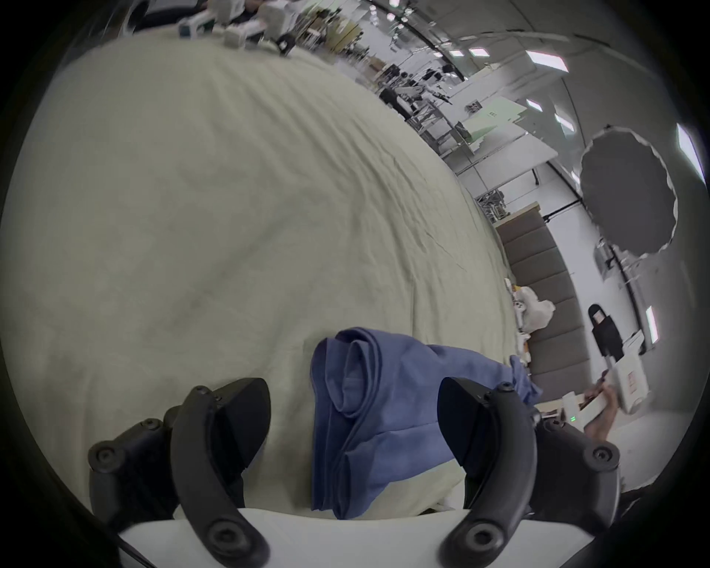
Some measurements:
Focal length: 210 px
Q: Estimate the distance between the camera and pixel (421, 235).
A: Pixel (421, 235) is at a depth of 29.1 centimetres.
Q: Need the closer of pixel (331, 207) and pixel (535, 355) to the camera.
A: Out of pixel (331, 207) and pixel (535, 355), closest to the camera is pixel (331, 207).
Q: Depth comparison between pixel (371, 307) and pixel (254, 438): which is farther?
A: Looking at pixel (371, 307) and pixel (254, 438), the one further back is pixel (371, 307).
Q: Pixel (254, 438) and pixel (535, 355): distance?
A: Measured point to point, pixel (254, 438) and pixel (535, 355) are 120.4 centimetres apart.
Q: What's the z-distance of pixel (368, 287) from the camera?
A: The distance between the lens and pixel (368, 287) is 17.6 centimetres.
Q: Report the depth value at pixel (486, 125).
A: The camera sees pixel (486, 125) at a depth of 249.8 centimetres.
